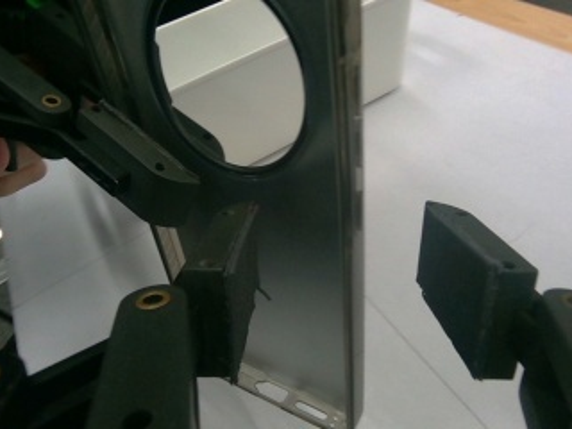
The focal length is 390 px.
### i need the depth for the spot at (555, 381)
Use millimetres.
59

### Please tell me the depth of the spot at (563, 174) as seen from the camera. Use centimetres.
25.9

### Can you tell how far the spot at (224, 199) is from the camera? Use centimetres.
14.1

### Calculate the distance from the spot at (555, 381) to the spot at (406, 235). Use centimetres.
20.0

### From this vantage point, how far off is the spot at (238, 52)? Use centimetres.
34.7

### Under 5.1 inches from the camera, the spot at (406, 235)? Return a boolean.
false

